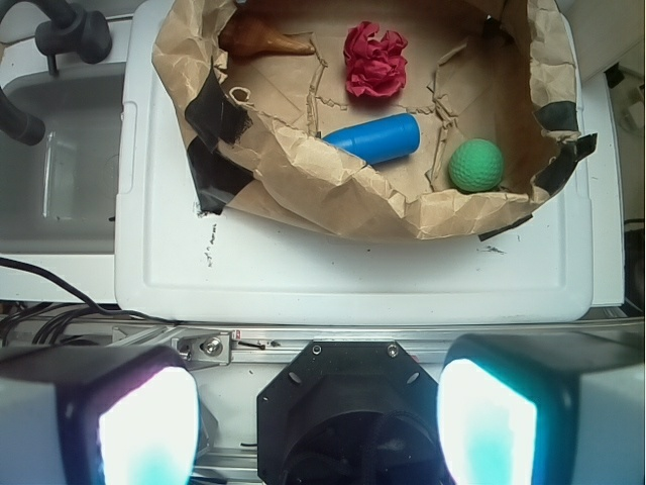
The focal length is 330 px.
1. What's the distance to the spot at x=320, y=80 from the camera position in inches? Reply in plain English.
10.8 inches or so.
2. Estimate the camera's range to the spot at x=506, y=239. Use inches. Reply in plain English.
Close to 10.6 inches.
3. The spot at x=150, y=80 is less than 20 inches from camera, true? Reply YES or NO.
YES
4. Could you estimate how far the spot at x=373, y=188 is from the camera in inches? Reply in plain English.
6.4 inches, roughly.
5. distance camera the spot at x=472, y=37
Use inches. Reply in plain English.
It's 10.6 inches away.
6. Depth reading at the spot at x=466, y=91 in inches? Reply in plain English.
That's 10.5 inches.
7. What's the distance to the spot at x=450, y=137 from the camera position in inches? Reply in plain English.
Its depth is about 10.4 inches.
